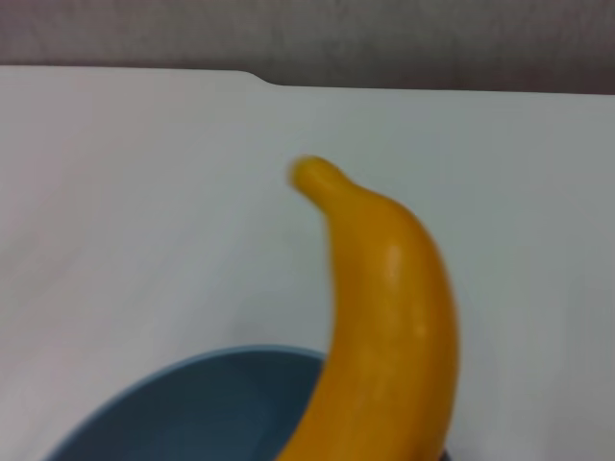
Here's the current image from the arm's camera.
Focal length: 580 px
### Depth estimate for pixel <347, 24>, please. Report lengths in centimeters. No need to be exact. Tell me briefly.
Maybe 50 centimeters.

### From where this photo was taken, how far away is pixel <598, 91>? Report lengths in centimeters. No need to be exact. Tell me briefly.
Somewhere near 46 centimeters.

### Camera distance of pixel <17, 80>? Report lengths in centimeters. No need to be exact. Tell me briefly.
The depth is 66 centimeters.

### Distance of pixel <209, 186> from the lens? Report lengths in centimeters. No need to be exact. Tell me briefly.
It's about 43 centimeters away.

